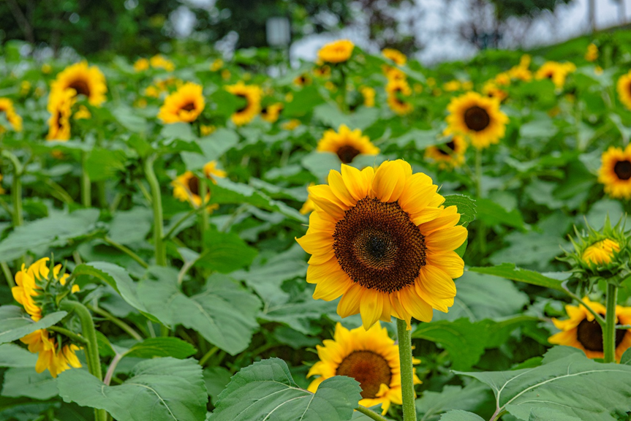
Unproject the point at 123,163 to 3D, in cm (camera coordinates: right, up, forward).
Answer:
(-59, 14, 177)

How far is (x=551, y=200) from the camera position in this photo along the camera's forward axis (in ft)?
8.55

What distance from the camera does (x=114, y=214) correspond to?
2.02 metres

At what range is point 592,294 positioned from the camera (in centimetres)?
146

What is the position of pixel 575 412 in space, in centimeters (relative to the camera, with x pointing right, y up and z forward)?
(42, -32, 93)

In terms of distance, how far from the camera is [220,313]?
1425 mm

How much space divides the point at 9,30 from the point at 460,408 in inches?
926

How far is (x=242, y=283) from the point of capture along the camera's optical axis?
1997mm

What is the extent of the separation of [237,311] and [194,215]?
2.44 feet

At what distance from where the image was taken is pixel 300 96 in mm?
2798

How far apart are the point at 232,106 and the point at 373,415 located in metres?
2.12

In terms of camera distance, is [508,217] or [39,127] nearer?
[508,217]

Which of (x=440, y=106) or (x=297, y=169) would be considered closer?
(x=297, y=169)

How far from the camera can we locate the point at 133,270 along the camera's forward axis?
1.78 metres

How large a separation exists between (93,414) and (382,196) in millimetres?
982

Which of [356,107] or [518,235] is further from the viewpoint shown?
[356,107]

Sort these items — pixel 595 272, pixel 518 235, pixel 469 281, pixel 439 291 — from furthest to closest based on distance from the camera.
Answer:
pixel 518 235 > pixel 469 281 > pixel 595 272 > pixel 439 291

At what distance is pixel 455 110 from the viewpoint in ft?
9.25

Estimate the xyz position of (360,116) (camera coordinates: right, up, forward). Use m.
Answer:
(0.21, 0.44, 2.72)

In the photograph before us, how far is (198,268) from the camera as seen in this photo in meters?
2.12

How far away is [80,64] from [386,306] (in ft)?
8.45

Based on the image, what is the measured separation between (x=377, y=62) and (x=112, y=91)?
2048 mm

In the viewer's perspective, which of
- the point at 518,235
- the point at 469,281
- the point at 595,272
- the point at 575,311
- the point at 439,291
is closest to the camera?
the point at 439,291
